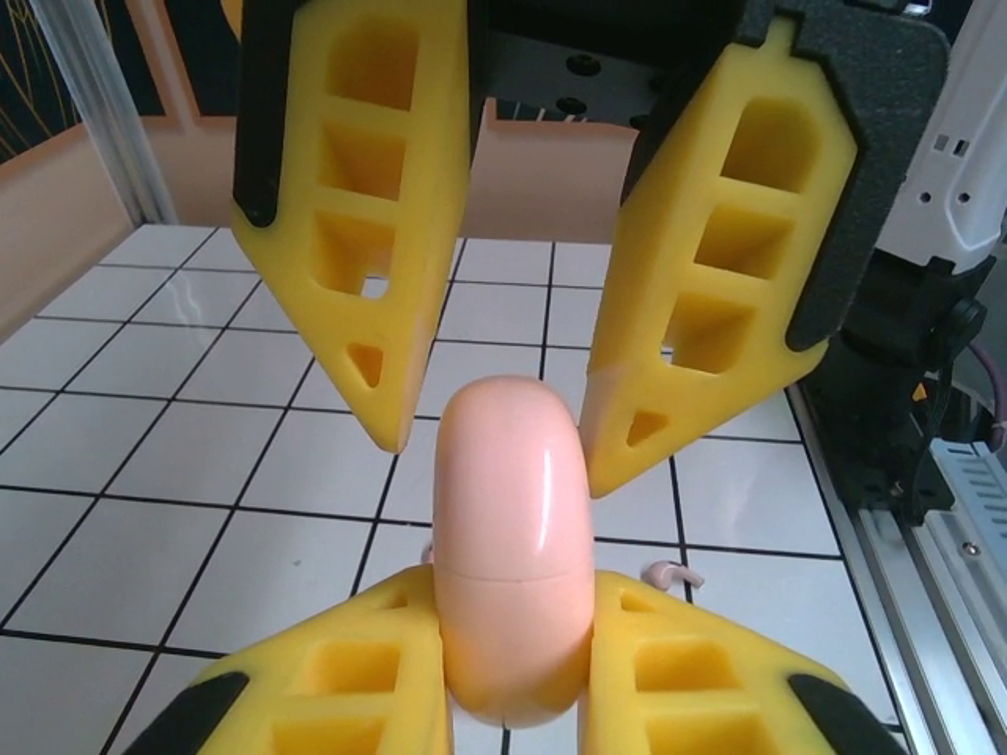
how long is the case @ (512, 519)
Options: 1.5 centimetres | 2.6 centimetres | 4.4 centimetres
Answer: 4.4 centimetres
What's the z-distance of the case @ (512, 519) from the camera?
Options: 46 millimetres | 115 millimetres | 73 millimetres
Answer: 73 millimetres
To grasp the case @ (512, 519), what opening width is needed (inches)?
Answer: 0.8 inches
